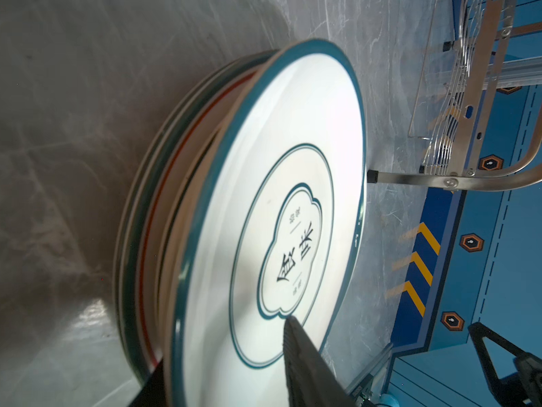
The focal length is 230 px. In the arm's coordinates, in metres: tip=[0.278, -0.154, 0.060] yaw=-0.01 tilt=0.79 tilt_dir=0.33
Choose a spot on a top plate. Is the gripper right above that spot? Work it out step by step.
Top plate: at (294, 123)
Going straight down, the gripper lands at: (232, 319)
Error right in the picture ~ 0.037 m
Error up in the picture ~ 0.078 m
Picture right, in the arm's axes = (cos(yaw), sin(yaw)) = (cos(-0.01), sin(-0.01)) = (1.000, -0.010)
Picture up, in the arm's axes = (-sin(yaw), cos(yaw)) = (0.010, 1.000)
Move = error right * picture right + error up * picture up = 0.037 * (1.000, -0.010) + 0.078 * (0.010, 1.000) = (0.038, 0.078) m
Goal = tip + move = (0.278, -0.154) + (0.038, 0.078) = (0.316, -0.076) m
Distance to move = sqrt(0.038**2 + 0.078**2) = 0.087 m
Lined up (within 0.02 m)? 0.087 >= 0.02, so no
